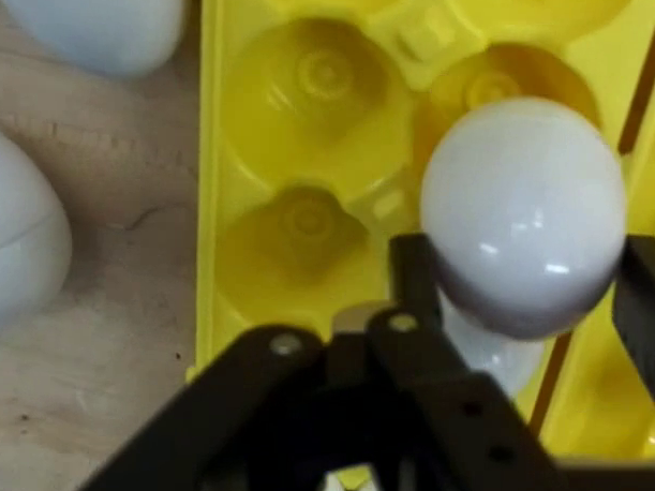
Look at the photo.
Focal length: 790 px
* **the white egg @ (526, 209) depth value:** 155 mm
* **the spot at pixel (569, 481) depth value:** 89 mm
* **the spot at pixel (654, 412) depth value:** 249 mm
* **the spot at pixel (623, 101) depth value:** 180 mm
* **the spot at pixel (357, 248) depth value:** 220 mm
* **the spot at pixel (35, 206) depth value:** 223 mm
